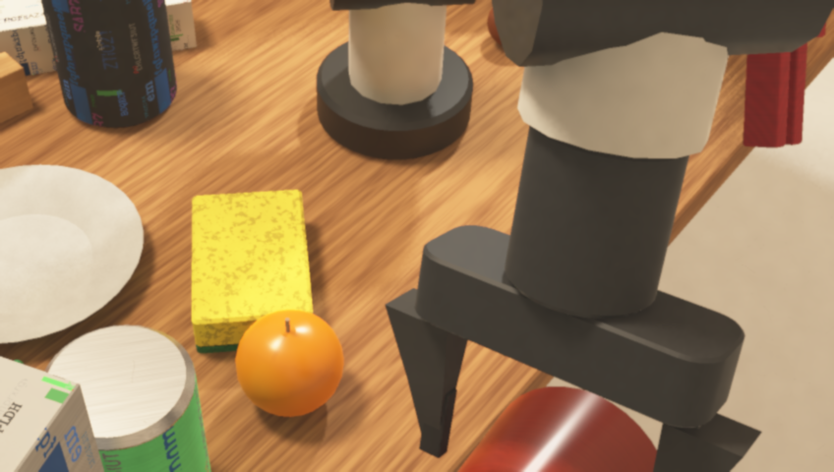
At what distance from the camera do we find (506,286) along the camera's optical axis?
0.428 metres

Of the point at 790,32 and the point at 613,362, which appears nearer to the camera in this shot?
the point at 790,32

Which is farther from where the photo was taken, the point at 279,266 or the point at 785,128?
the point at 279,266

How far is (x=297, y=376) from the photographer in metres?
0.633

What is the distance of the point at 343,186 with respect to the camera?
80.8 centimetres

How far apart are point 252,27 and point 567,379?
0.589 meters

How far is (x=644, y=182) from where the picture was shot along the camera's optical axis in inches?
15.31

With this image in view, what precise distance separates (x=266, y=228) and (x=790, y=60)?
0.345 meters

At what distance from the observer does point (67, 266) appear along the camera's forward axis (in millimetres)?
739

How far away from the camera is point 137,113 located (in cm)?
83.0

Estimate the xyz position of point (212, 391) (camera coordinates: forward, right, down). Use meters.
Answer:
(0.680, -0.121, 0.092)

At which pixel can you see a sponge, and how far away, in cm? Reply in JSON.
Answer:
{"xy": [246, 264], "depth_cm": 71.1}

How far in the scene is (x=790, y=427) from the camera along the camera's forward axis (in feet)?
5.369

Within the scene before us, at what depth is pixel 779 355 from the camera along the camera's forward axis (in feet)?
5.668

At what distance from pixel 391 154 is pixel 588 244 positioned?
0.435 m

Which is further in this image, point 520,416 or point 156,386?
point 156,386

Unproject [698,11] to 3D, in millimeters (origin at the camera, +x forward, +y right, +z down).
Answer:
(355, 87, -69)

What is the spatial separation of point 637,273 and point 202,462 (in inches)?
11.05
